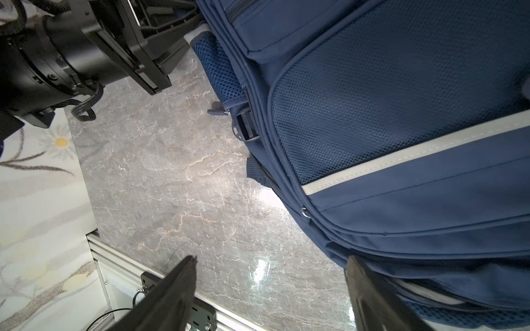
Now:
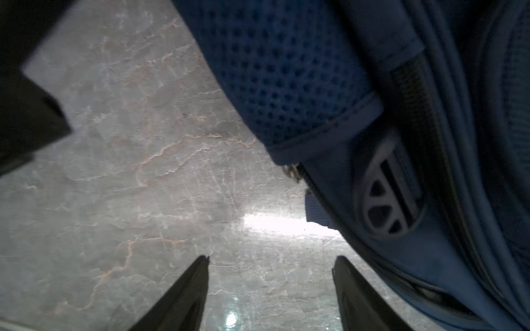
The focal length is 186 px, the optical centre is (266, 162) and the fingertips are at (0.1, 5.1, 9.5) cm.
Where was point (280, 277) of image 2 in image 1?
[280, 260]
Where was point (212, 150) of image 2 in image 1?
[235, 164]
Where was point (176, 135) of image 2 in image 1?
[212, 150]
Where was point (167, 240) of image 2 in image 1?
[205, 219]
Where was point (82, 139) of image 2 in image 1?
[152, 142]
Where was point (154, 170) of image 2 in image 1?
[197, 171]
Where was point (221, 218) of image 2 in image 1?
[241, 212]
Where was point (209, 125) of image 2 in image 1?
[234, 146]
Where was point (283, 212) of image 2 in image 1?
[284, 216]
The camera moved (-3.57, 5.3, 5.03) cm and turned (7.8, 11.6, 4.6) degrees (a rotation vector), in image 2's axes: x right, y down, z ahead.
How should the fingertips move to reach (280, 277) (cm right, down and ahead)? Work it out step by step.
In image 1: (280, 260)
Lens distortion: small
Corrected for the turn = (280, 260) rotated by (-7.8, -11.6, -4.6) degrees = (251, 295)
Shift in x = 251 - 280 = -29 px
Pixels from centre = 251 - 266 = -15 px
Depth = (focal length * move right - pixels from centre * move ahead) / shift = (186 * (-3.57) - (-15) * 5.03) / (-29) = (-664.02 - (-75.45)) / (-29) = -588.57 / (-29) = 20.3 cm
Right of the camera: about 1.5 cm
Down from the camera: about 11.7 cm
Offset = (right, down, depth) - fingertips = (1.5, 11.7, 20.3) - (0.1, 5.1, 9.5) = (1.4, 6.6, 10.8) cm
If I closed now, would that point be between the fingertips? no
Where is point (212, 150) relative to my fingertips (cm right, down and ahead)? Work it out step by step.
In image 1: (235, 164)
Lens distortion: small
Corrected for the turn = (235, 164) rotated by (-7.8, -11.6, -4.6) degrees = (195, 195)
Shift in y = 195 - 150 = 45 px
Pixels from centre = 195 - 162 = 33 px
Depth = (focal length * move down - pixels from centre * move ahead) / shift = (186 * 5.3 - 33 * 5.03) / 45 = (985.8 - 165.99) / 45 = 819.81 / 45 = 18.2 cm
Right of the camera = (x - centre x) * depth / focal length = (212 - 266) * 18.2 / 186 = -5.3 cm
Down from the camera = (y - centre y) * depth / focal length = (150 - 162) * 18.2 / 186 = -1.2 cm
Offset = (right, down, depth) - fingertips = (-5.3, -1.2, 18.2) - (0.1, 5.1, 9.5) = (-5.4, -6.3, 8.7) cm
If I closed now, would that point be between the fingertips? no
